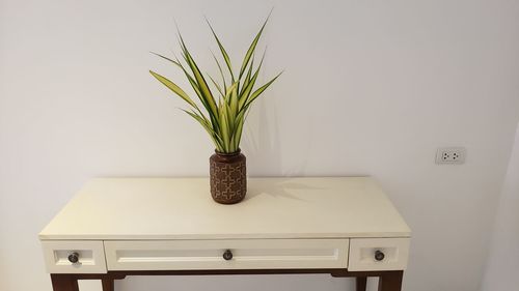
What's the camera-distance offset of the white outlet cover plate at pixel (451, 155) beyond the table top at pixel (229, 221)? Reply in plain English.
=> Around 33 cm, I think.
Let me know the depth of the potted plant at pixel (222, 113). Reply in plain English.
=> Its depth is about 175 cm.
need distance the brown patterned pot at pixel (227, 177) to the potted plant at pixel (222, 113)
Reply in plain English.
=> Somewhere around 22 cm.
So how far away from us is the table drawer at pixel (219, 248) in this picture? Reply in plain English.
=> 172 cm, roughly.
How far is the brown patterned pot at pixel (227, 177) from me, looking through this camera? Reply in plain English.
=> It's 182 cm away.
